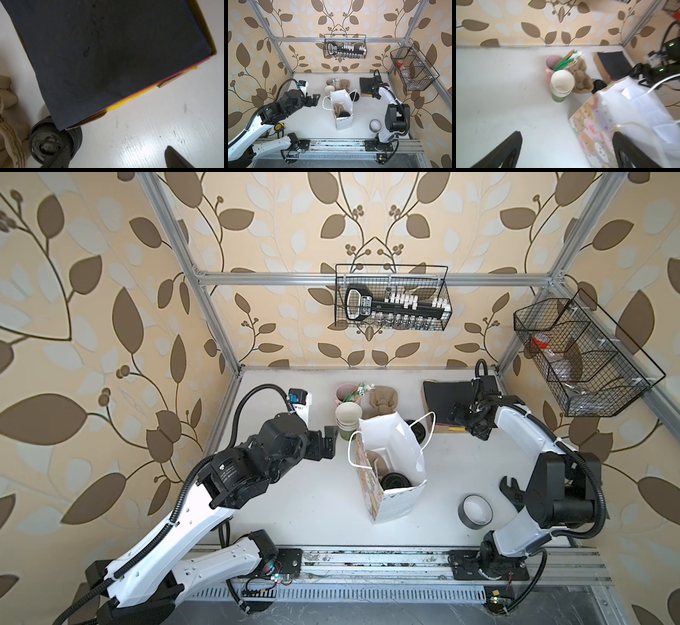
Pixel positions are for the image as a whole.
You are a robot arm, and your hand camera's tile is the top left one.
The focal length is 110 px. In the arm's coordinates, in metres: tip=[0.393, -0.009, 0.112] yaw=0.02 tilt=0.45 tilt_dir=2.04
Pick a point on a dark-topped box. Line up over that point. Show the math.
Dark-topped box: pixel (109, 56)
Going straight down, the gripper lands at: (127, 118)
Offset right in the image: about -0.015 m
Offset up in the image: about 0.088 m
Image right, in the arm's axes = (cos(yaw), sin(yaw)) = (cos(0.02), sin(0.02)) = (1.000, 0.020)
Image up, in the arm's axes = (-sin(yaw), cos(yaw)) = (-0.020, 1.000)
Move = offset right * image right + offset up * image up = -0.015 * (1.000, 0.020) + 0.088 * (-0.020, 1.000) = (-0.017, 0.088) m
Goal = tip + move = (0.393, -0.009) + (-0.017, 0.088) = (0.376, 0.079) m
Distance to move = sqrt((-0.017)^2 + 0.088^2) = 0.090 m
Lined up to begin with (within 0.02 m)? 0.090 >= 0.02, so no
